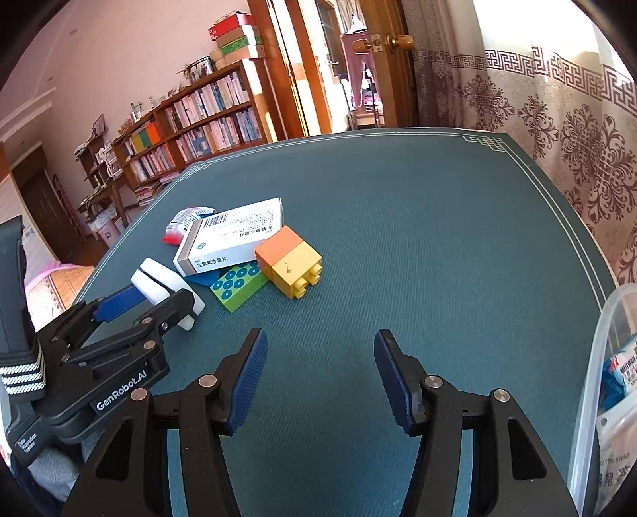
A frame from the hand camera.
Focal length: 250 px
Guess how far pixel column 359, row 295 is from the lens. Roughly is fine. 177 mm
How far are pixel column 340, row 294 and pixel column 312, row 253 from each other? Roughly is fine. 37 mm
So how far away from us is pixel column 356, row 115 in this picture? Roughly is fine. 2773 mm
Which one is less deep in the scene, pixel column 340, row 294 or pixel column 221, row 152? Pixel column 340, row 294
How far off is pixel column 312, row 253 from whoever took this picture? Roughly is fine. 173 mm
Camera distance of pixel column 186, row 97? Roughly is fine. 1128 mm
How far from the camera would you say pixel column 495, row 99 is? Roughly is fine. 338 mm
